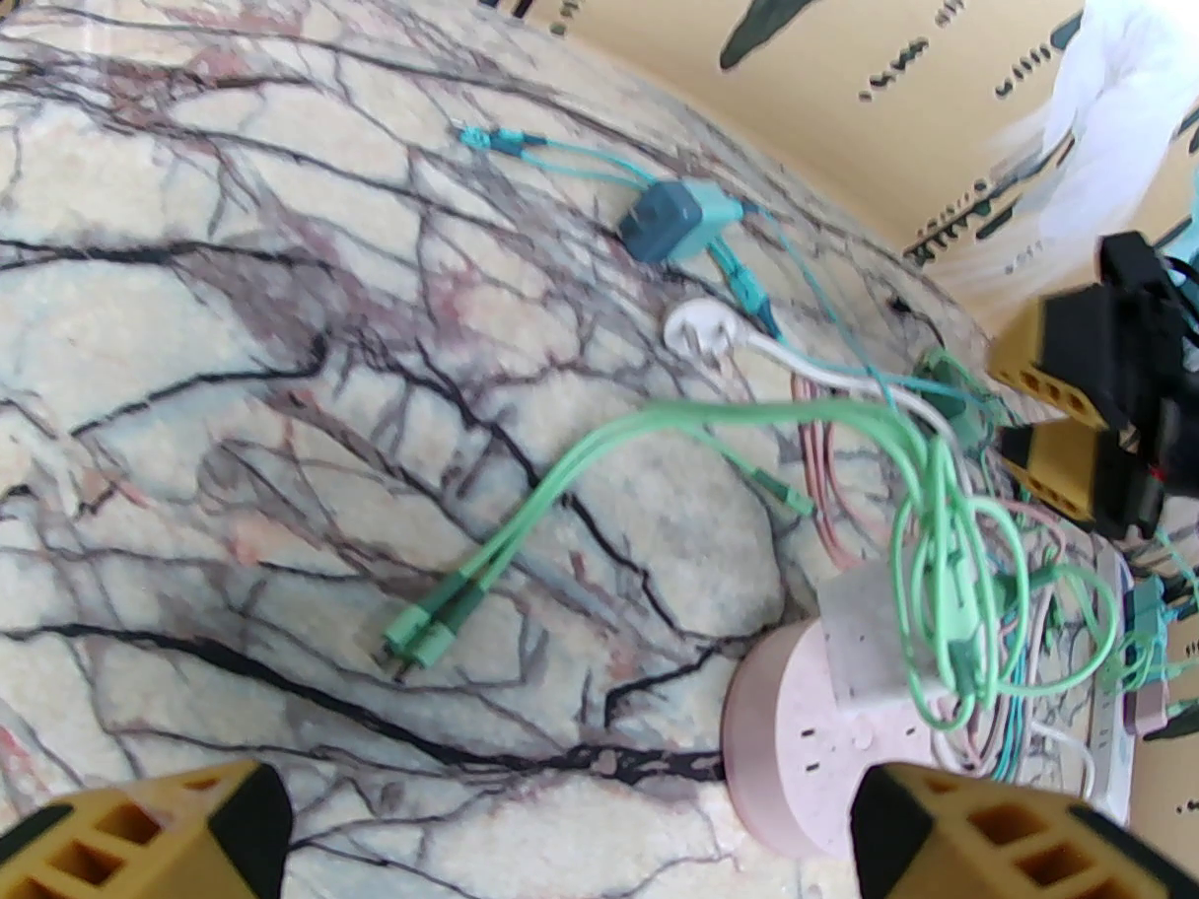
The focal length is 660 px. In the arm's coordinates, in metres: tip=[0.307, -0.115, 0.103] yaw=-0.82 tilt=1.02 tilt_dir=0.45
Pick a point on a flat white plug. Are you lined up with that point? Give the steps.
Flat white plug: at (700, 329)
Spot straight below the gripper: (396, 790)
Offset right in the image ~ 0.109 m
Offset up in the image ~ 0.184 m
Image right, in the arm's axes = (cos(yaw), sin(yaw)) = (cos(-0.82), sin(-0.82)) = (0.682, -0.731)
Image up, in the arm's axes = (-sin(yaw), cos(yaw)) = (0.731, 0.682)
Move = offset right * image right + offset up * image up = 0.109 * (0.682, -0.731) + 0.184 * (0.731, 0.682) = (0.209, 0.046) m
New position = tip + move = (0.307, -0.115) + (0.209, 0.046) = (0.516, -0.069) m
Length of the move = sqrt(0.209**2 + 0.046**2) = 0.214 m
Lined up (within 0.02 m)? 0.214 >= 0.02, so no
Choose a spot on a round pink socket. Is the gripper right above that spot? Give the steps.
Round pink socket: at (789, 750)
Spot straight below the gripper: (396, 790)
Offset right in the image ~ 0.123 m
Offset up in the image ~ 0.010 m
Image right, in the arm's axes = (cos(yaw), sin(yaw)) = (cos(-0.82), sin(-0.82)) = (0.682, -0.731)
Image up, in the arm's axes = (-sin(yaw), cos(yaw)) = (0.731, 0.682)
Move = offset right * image right + offset up * image up = 0.123 * (0.682, -0.731) + 0.010 * (0.731, 0.682) = (0.091, -0.083) m
New position = tip + move = (0.307, -0.115) + (0.091, -0.083) = (0.398, -0.198) m
Length of the move = sqrt(0.091**2 + (-0.083)**2) = 0.123 m
Lined up (within 0.02 m)? 0.123 >= 0.02, so no
